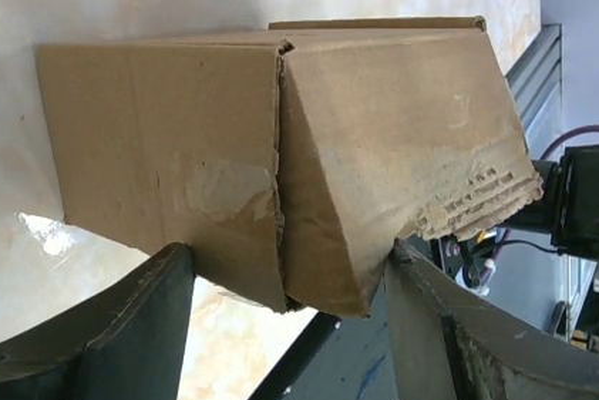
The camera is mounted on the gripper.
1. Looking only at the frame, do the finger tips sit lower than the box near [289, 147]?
yes
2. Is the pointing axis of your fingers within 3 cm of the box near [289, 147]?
no
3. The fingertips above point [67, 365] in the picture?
yes
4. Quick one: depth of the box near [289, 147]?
11.8 cm
